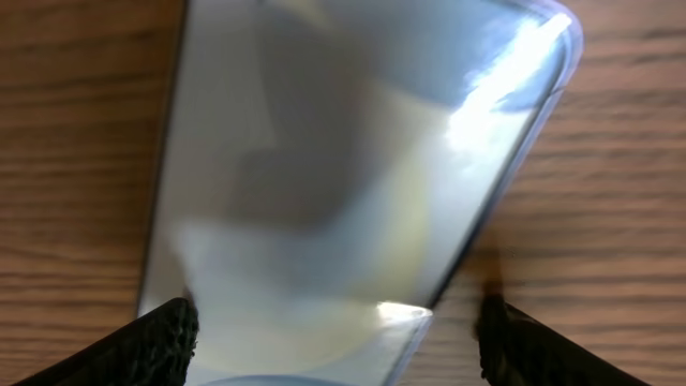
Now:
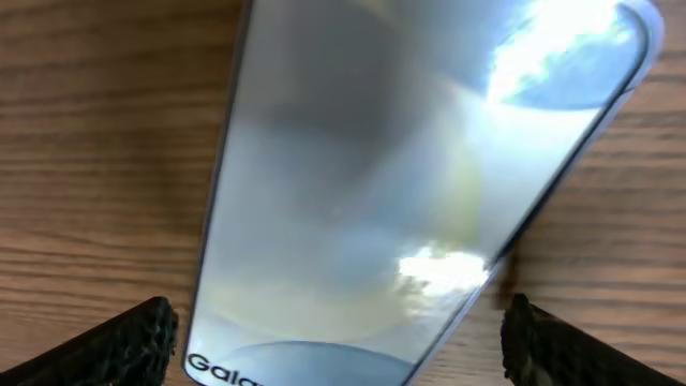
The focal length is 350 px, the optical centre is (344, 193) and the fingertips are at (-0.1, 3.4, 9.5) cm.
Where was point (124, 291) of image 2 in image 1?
[95, 316]
